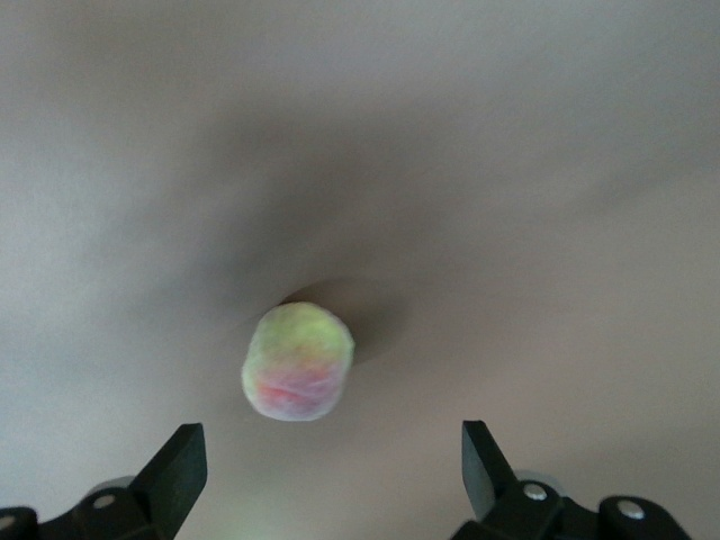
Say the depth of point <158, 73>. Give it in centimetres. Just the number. 25
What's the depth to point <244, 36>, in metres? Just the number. 0.24
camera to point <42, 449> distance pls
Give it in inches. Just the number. 16
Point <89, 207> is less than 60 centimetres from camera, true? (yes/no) Yes
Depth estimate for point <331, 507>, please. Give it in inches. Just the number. 17
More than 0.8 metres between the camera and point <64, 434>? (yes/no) No
